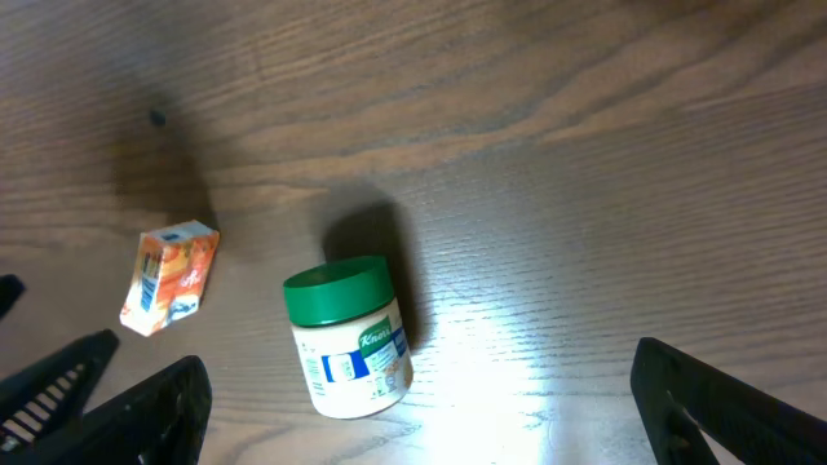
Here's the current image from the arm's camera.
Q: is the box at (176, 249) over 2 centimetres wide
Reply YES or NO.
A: YES
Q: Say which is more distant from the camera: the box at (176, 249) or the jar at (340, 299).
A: That's the box.
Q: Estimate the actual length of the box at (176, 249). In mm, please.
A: It comes to about 79 millimetres.
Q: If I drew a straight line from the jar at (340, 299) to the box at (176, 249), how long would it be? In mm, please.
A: Looks like 131 millimetres.
